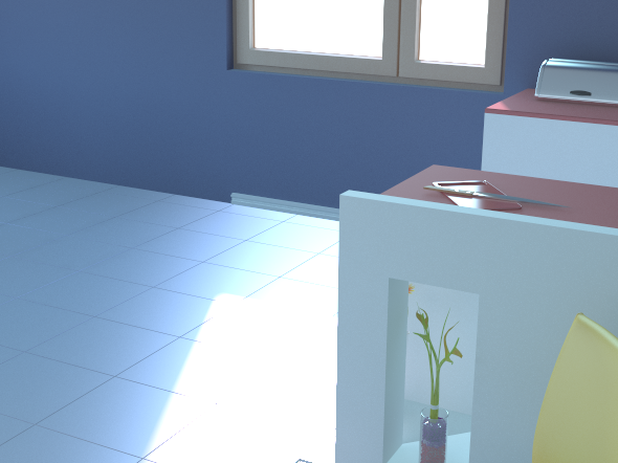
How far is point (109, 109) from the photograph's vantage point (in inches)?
206

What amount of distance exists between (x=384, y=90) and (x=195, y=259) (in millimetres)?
1204

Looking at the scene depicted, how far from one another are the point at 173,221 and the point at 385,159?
111 cm

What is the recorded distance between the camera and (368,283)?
2.15 m

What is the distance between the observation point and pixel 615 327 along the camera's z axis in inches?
74.8

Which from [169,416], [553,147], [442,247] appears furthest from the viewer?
[553,147]

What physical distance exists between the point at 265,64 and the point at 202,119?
1.59 ft

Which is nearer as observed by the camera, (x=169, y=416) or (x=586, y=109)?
(x=169, y=416)

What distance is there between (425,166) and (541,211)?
7.29ft

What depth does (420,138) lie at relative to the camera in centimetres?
438

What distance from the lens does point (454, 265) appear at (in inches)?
80.2

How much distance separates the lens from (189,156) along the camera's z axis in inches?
199

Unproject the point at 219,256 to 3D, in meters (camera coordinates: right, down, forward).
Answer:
(-0.40, 0.11, 4.17)

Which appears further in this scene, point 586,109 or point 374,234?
point 586,109

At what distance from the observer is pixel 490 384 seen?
207cm

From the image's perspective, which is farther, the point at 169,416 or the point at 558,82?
the point at 558,82

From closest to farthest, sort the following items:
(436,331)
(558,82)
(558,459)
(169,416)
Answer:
(558,459), (436,331), (169,416), (558,82)

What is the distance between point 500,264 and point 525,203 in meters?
0.33

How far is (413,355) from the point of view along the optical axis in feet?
8.40

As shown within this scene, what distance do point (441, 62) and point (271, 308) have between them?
4.91 feet

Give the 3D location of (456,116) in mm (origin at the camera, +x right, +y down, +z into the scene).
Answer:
(681, -530, 4261)

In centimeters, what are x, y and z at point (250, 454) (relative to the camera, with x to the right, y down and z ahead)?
(-16, 61, 258)

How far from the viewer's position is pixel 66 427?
2.71 meters
